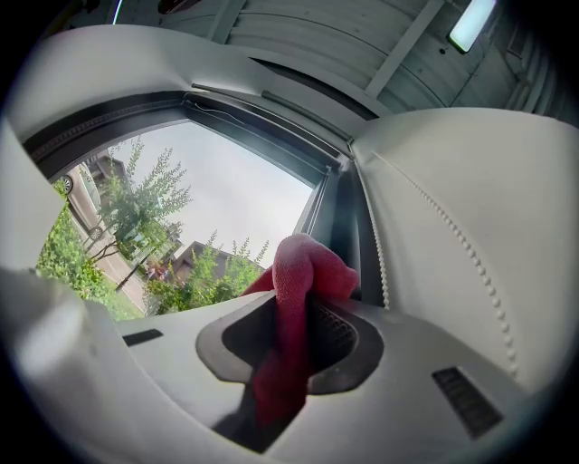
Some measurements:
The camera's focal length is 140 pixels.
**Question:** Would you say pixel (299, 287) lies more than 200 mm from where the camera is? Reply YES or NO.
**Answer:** NO

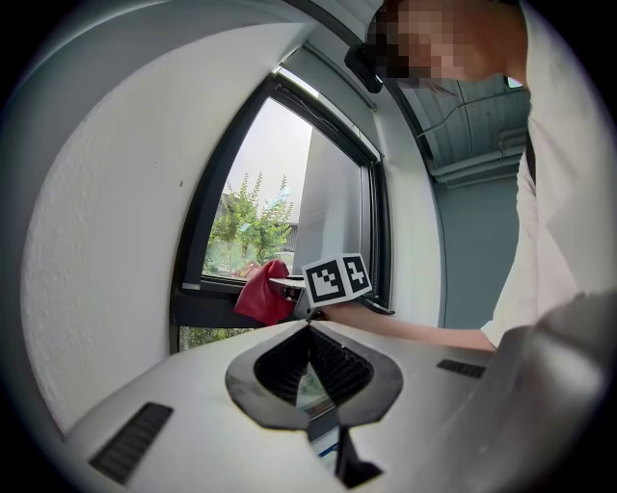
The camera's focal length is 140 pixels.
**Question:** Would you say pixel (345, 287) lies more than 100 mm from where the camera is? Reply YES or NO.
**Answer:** YES

